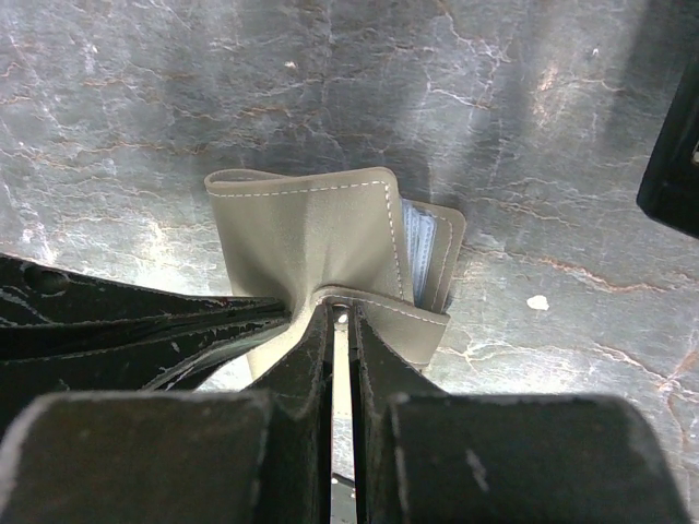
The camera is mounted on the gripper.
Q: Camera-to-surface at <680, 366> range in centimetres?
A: 15
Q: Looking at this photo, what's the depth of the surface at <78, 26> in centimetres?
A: 14
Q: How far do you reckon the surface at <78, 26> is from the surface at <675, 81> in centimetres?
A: 18
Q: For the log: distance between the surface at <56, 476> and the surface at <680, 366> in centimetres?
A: 18
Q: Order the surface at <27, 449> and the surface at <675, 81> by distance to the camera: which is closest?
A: surface at <27, 449>
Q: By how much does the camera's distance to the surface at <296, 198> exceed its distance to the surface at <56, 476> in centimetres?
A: 11
